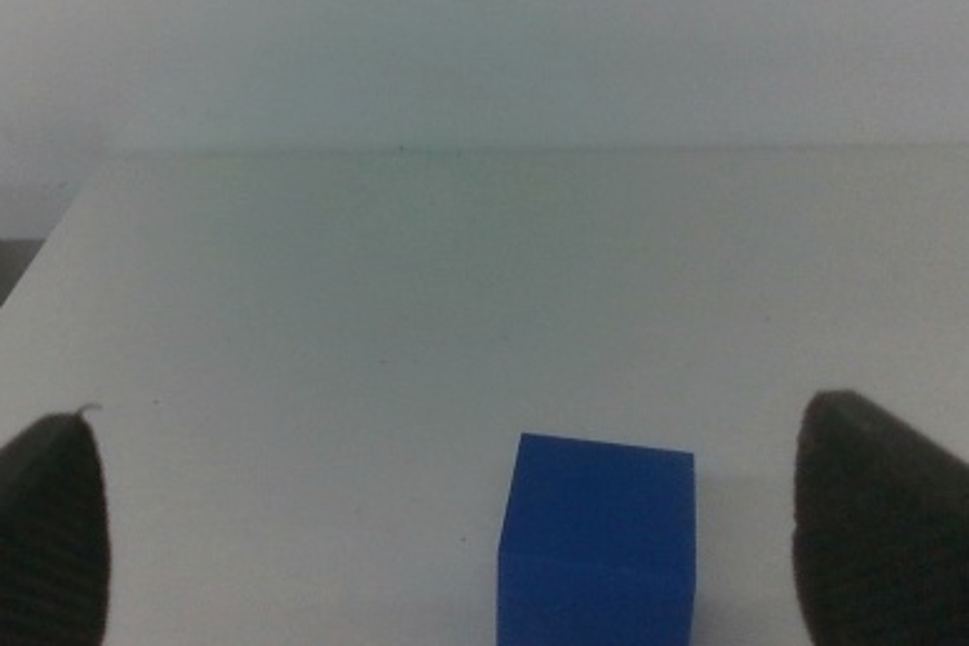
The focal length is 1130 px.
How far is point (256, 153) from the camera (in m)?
0.644
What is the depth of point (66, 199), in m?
0.666
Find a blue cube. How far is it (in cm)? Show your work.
Position in the image: (599, 524)
Opposite edges: (502, 539), (694, 539)
Size in the image = 694 - 502 = 192 px
Actual size ≈ 5.0 cm
Depth = focal length · actual size / size in the image = 1130 · 5.0 / 192 = 29.4 cm
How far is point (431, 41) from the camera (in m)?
0.611
